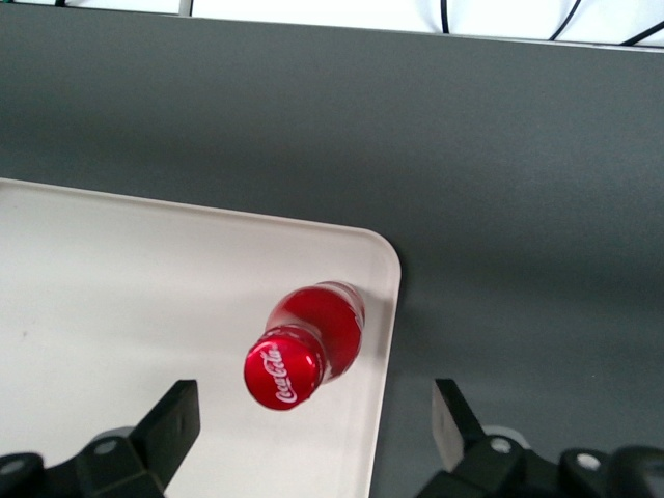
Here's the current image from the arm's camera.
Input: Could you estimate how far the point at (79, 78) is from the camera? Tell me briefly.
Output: The z-distance from the camera to the point at (79, 78) is 13.7 in.
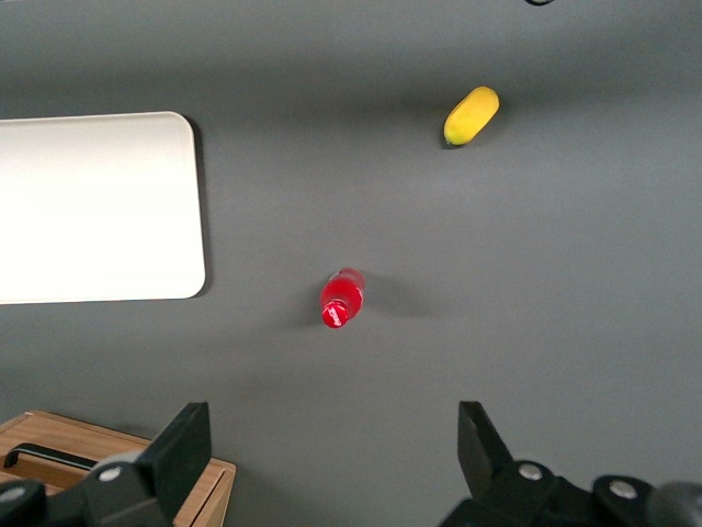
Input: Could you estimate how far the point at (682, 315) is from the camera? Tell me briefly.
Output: The z-distance from the camera to the point at (682, 315) is 24.2 in.
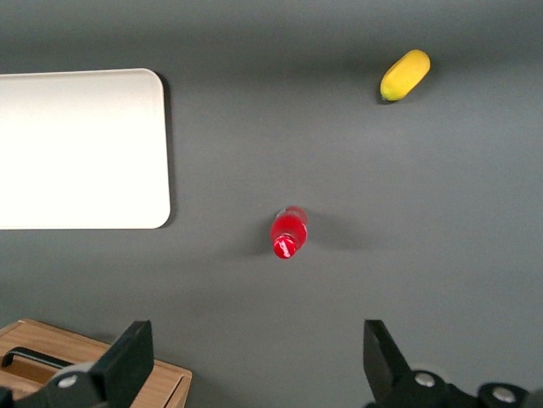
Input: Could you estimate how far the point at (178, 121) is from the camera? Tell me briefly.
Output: The z-distance from the camera to the point at (178, 121) is 23.7 in.
